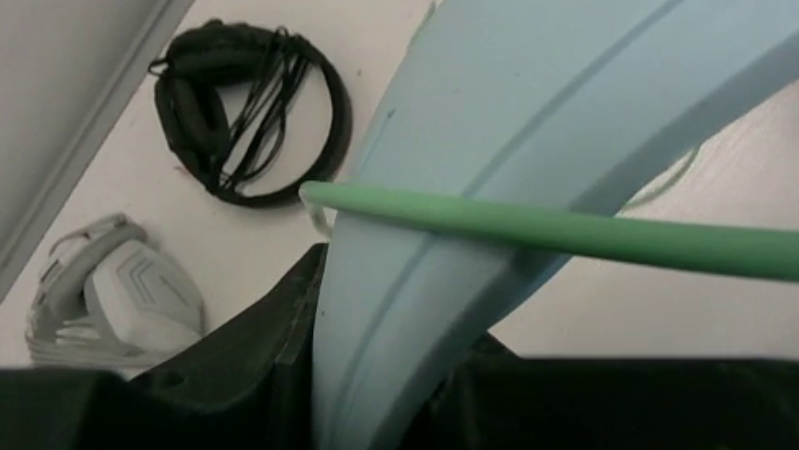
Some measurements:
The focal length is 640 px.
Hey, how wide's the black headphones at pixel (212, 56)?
roughly 6.6 in

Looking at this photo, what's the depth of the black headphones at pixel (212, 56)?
roughly 22.0 in

